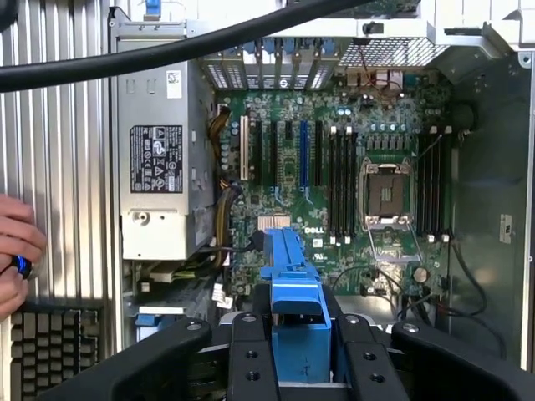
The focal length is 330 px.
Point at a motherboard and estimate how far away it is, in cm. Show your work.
Pixel: (344, 164)
Endpoints: (334, 85), (340, 294)
Span in the image = sqrt((340 - 334)^2 + (294 - 85)^2) = 209 px
True span ≈ 29.4 cm
Depth = focal length * true span / span in the image = 330 * 29.4 / 209 = 46.4 cm
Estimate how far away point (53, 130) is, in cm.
47.9
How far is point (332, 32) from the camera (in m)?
0.303
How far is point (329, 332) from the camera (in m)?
0.109
